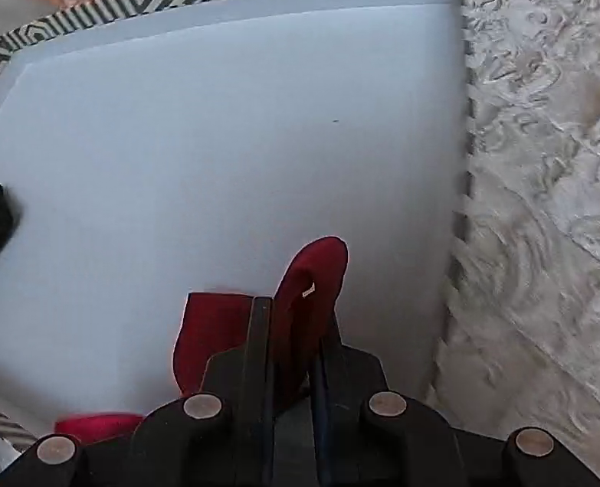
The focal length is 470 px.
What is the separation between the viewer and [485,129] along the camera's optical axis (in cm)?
16.2

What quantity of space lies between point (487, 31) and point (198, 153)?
139mm

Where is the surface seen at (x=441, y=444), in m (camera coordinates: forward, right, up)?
(0.070, 0.023, -0.033)

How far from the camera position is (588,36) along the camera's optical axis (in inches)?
6.40

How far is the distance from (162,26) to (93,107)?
0.201ft

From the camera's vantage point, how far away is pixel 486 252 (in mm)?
143

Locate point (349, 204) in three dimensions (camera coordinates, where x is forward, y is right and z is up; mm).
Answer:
(165, 17, 13)

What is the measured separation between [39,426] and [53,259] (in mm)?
78

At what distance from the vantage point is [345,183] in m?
0.169

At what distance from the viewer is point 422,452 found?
69 millimetres

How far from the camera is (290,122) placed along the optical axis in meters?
0.188

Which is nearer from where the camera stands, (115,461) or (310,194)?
(115,461)

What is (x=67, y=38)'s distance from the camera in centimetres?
26.8

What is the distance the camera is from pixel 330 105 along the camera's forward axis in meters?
0.186

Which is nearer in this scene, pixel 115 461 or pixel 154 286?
pixel 115 461

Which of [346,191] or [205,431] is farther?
[346,191]

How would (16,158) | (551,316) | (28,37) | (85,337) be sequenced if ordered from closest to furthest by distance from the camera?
1. (551,316)
2. (85,337)
3. (16,158)
4. (28,37)

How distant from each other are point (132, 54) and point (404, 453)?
255mm

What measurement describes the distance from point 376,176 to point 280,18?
0.107m

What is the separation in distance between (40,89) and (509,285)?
0.296 m

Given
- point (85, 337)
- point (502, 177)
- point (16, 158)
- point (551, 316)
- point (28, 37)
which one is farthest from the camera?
point (28, 37)

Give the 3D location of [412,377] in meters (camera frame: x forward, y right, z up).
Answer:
(0.134, 0.033, -0.040)

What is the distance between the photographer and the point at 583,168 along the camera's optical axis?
0.142 meters
